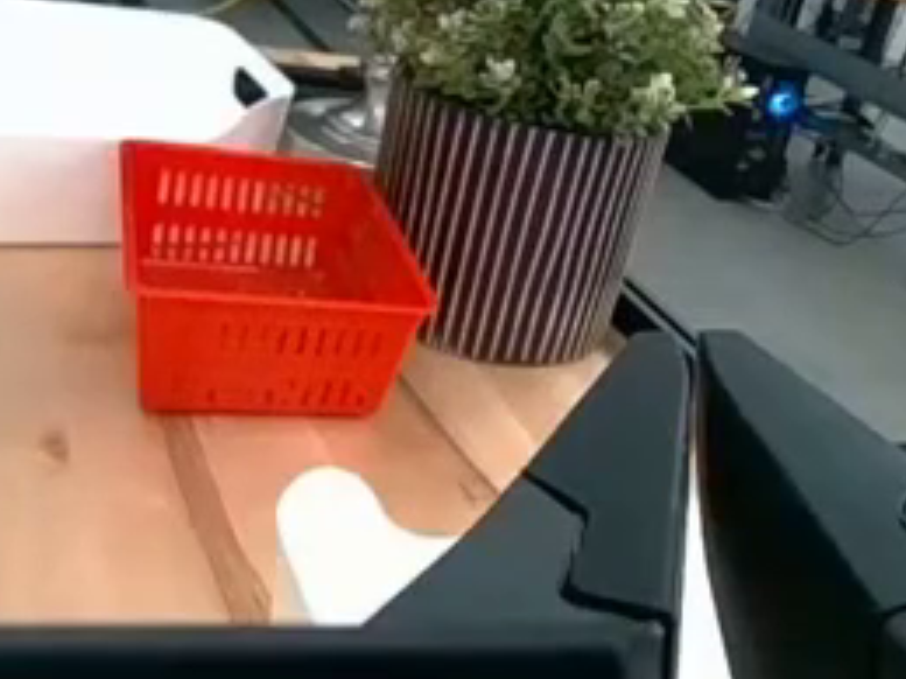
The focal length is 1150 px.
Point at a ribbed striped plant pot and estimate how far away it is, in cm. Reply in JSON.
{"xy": [515, 194], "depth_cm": 48.9}
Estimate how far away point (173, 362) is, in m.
0.41
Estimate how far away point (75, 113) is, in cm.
61.6
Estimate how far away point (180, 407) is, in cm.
41.9
